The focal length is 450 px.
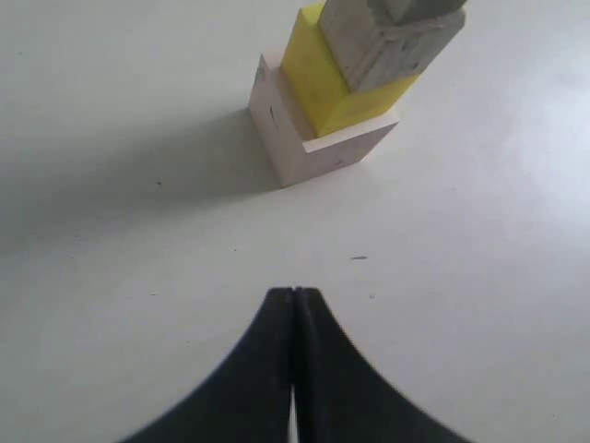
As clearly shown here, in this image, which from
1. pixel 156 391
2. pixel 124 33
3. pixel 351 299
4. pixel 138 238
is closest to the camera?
pixel 156 391

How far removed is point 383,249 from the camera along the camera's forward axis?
1.281 feet

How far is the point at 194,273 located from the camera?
34.9 centimetres

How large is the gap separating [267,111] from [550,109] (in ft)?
1.046

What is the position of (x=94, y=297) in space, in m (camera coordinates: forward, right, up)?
(0.328, -0.142, -0.069)

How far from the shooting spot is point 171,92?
0.390 metres

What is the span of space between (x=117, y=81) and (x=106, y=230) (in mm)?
128

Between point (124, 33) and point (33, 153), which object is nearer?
point (33, 153)

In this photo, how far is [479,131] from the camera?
0.453 meters

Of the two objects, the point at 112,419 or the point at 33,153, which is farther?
the point at 33,153

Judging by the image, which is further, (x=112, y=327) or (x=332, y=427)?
(x=112, y=327)

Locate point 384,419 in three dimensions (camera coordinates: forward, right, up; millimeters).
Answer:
(64, 13, -30)

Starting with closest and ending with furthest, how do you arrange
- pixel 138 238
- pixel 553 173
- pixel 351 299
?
pixel 138 238 → pixel 351 299 → pixel 553 173

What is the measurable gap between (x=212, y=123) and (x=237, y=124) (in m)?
0.021

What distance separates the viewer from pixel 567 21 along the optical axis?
53.0cm

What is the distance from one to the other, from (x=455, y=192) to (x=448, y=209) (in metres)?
0.020

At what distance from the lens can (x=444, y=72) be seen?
1.529ft

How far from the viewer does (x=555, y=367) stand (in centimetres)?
39.2

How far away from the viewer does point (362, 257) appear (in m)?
0.384

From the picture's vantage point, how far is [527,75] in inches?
19.30

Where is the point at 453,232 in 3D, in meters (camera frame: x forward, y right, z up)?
(0.411, 0.144, -0.028)

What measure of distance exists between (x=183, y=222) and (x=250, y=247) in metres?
0.056

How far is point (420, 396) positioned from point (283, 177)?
205 millimetres
